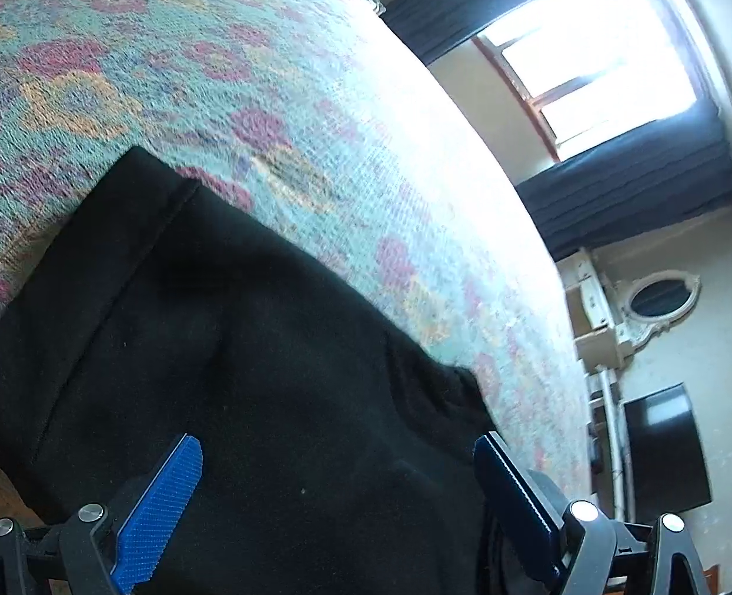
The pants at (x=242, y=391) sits 5.7 inches from the camera.
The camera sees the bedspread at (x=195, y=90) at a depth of 8.9 inches.
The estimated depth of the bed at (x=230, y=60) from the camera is 11.0 inches.
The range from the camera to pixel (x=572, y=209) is 122.5 inches.
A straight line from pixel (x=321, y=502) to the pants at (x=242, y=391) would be 2.6 inches long.
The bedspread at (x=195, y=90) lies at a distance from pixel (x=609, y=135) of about 154.3 inches.
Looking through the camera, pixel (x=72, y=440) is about 3.2 inches away.
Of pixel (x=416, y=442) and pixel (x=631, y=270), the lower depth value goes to pixel (x=416, y=442).
